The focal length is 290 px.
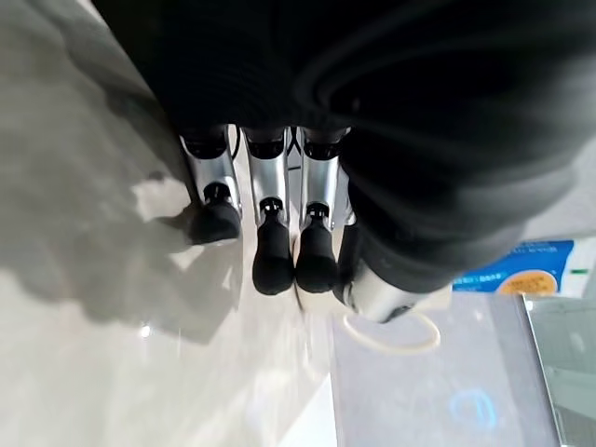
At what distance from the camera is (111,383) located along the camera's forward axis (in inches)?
3.35

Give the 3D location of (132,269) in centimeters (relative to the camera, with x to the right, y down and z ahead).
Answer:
(-5.5, 0.9, 9.4)

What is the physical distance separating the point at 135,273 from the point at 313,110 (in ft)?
0.246

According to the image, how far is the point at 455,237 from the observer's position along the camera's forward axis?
2.52 inches

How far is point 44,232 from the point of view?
0.228 ft

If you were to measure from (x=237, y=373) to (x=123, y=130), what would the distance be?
128 millimetres

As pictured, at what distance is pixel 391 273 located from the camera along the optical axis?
87mm

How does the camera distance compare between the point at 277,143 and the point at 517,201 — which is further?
the point at 277,143

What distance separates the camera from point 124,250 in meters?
0.091

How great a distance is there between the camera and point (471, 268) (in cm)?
7.5

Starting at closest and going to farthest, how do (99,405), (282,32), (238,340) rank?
(282,32) → (99,405) → (238,340)

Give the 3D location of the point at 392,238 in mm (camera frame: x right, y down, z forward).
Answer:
(22, 0, 74)

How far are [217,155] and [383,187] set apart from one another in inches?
3.11

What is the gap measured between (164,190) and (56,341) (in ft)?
0.193

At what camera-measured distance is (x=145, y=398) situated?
3.82 inches

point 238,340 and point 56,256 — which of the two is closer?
point 56,256

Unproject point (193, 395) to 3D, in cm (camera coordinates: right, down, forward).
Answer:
(-4.6, 6.4, 12.1)

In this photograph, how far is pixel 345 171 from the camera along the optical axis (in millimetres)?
79

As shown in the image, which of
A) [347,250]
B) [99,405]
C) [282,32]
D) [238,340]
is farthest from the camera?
[238,340]

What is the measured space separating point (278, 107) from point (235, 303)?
11.3 centimetres

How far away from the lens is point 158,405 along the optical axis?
0.336 ft
